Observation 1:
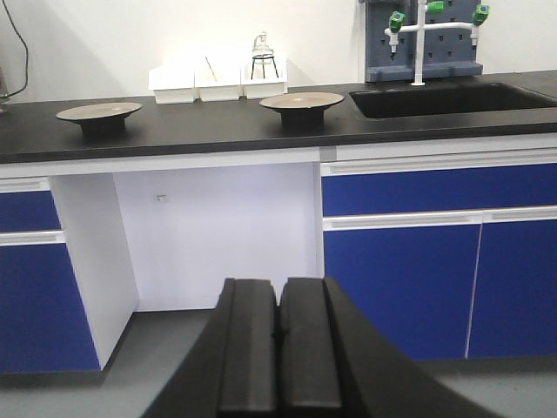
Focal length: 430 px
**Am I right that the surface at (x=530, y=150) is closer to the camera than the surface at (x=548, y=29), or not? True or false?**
true

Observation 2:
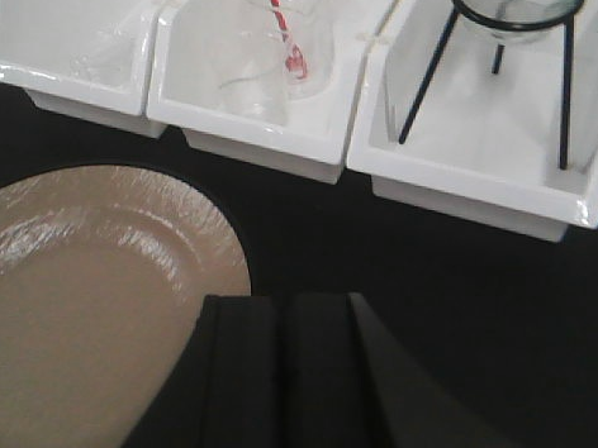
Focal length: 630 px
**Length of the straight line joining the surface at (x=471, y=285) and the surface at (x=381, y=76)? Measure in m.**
0.15 m

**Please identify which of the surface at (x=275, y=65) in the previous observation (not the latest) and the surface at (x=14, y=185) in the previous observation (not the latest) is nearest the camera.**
the surface at (x=14, y=185) in the previous observation (not the latest)

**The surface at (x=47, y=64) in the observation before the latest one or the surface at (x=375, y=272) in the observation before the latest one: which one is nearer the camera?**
the surface at (x=375, y=272) in the observation before the latest one

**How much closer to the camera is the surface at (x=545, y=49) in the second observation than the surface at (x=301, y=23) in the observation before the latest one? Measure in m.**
1.08 m

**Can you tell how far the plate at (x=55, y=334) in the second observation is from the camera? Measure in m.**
0.36 m

